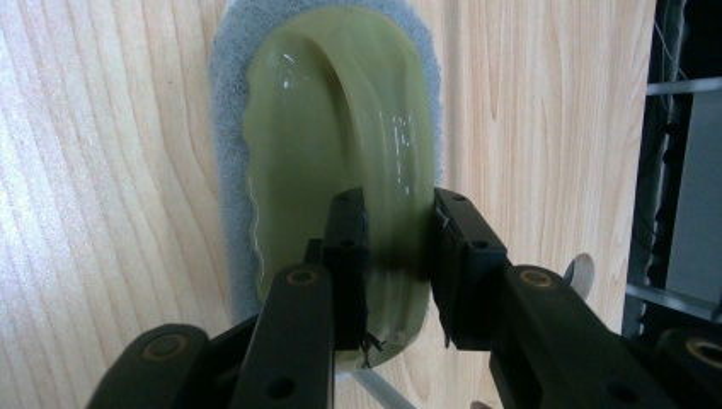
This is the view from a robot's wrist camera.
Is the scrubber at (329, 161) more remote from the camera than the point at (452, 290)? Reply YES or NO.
YES
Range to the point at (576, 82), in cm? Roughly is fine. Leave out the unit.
25
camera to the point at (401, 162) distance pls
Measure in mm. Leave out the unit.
92
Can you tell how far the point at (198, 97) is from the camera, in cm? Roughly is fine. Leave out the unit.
13
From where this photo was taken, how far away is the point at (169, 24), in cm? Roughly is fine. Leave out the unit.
13
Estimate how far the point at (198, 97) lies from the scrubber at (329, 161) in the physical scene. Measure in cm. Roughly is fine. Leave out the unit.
6
